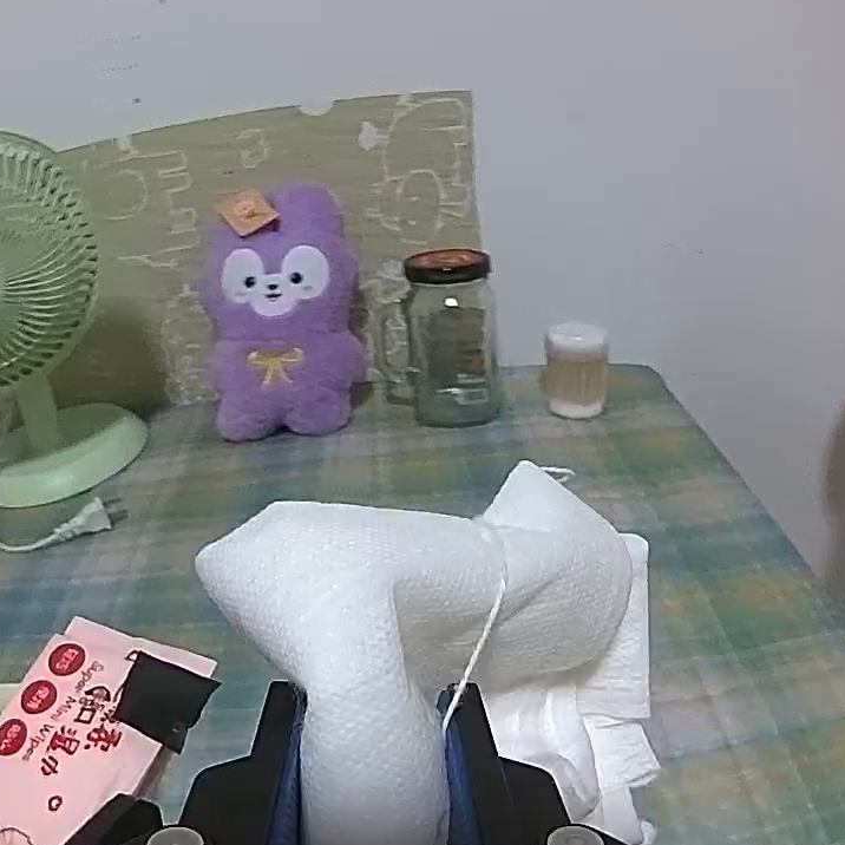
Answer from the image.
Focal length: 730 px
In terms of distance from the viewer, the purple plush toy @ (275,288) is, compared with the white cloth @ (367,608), farther.
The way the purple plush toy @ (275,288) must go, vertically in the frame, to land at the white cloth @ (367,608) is down.
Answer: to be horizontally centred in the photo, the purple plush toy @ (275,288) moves right.
